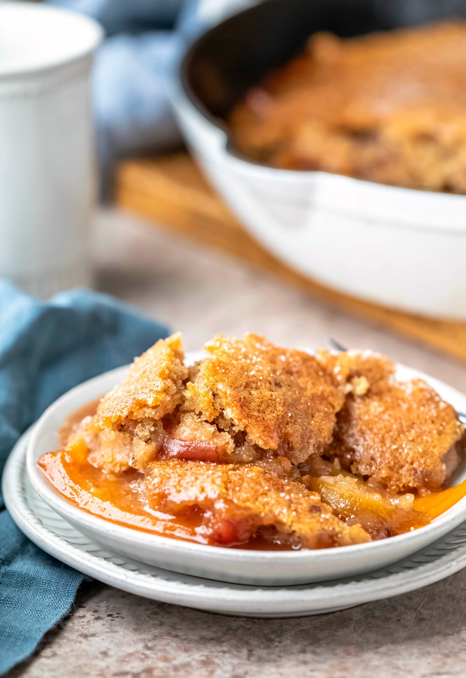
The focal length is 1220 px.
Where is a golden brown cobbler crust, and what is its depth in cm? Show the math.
Pixel: (247, 502)
Endpoints: (146, 476), (369, 537)
Apparent size = √((369 - 146)² + (537 - 476)²) = 231 px
Physical size ≈ 7.2 cm
Distance = focal length × physical size / apparent size = 1220 × 7.2 / 231 = 38.0 cm
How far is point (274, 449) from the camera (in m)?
0.41
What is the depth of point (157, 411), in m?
0.41
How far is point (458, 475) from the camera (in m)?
0.43
